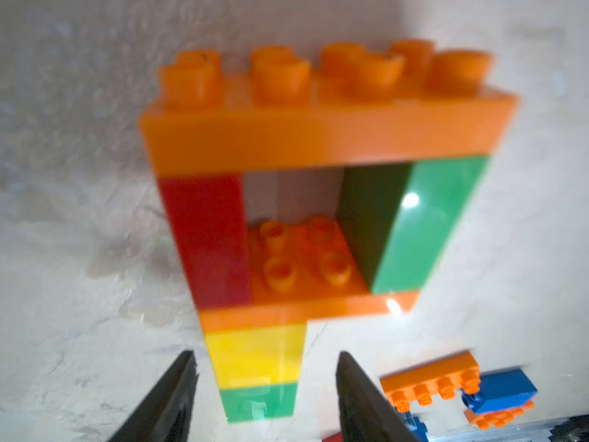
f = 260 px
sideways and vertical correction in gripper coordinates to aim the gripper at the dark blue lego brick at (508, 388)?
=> right: 7.4 inches and down: 4.3 inches
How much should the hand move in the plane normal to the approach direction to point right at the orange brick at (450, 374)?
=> right: 4.8 inches and down: 2.9 inches
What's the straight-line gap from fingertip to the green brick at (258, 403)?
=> ~1.0 inches
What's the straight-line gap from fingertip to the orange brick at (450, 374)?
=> ~5.9 inches
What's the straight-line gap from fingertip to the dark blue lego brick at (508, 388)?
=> ~8.8 inches
